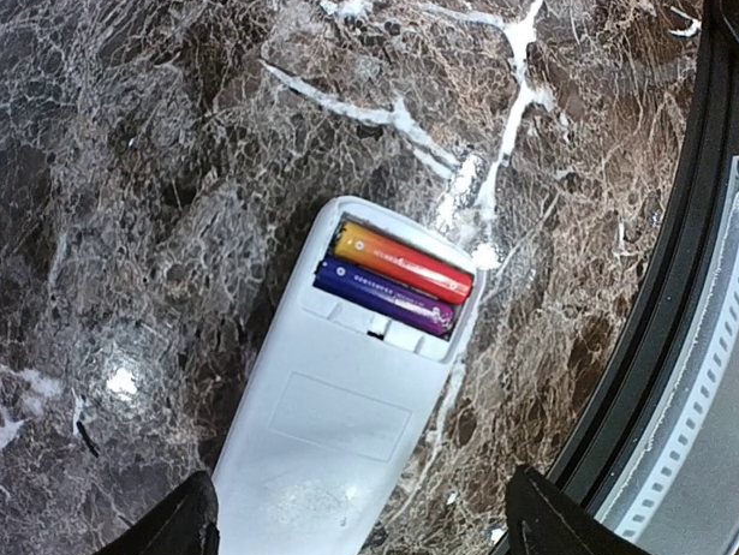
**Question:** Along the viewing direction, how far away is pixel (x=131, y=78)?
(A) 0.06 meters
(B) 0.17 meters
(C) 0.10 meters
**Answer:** C

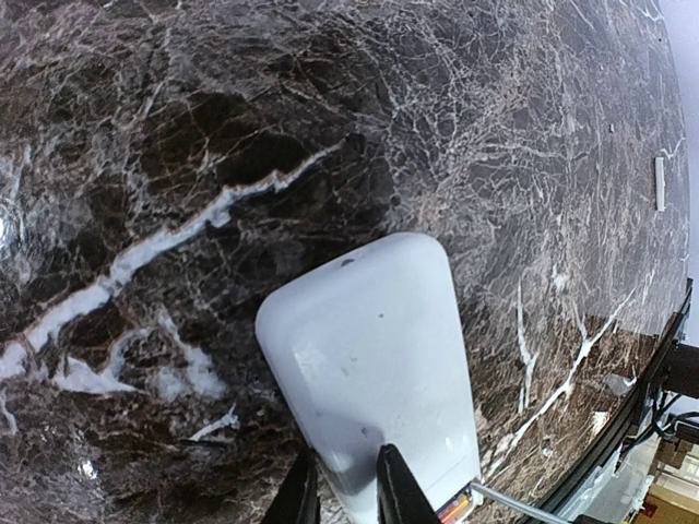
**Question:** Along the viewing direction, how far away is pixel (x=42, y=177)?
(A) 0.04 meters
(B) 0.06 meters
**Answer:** B

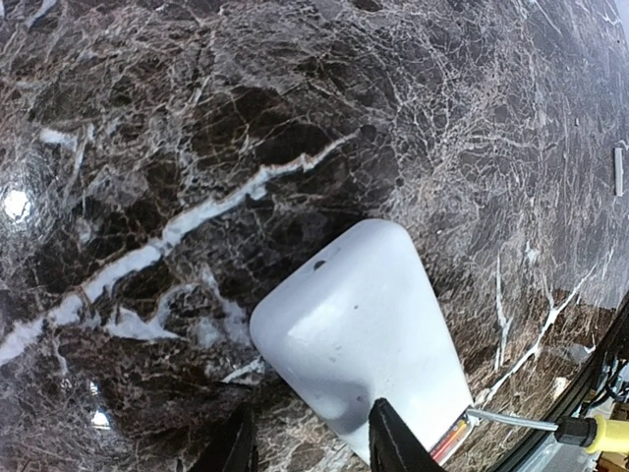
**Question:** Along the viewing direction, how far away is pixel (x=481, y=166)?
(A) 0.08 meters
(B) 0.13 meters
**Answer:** B

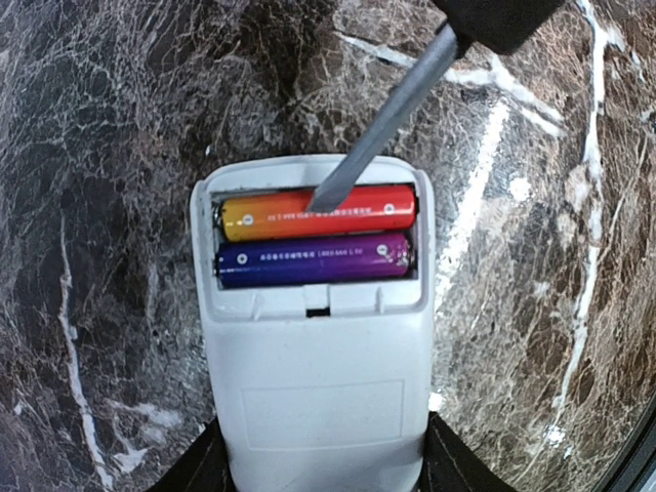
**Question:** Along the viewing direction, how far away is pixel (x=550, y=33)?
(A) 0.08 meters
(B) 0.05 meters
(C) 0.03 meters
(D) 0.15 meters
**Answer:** A

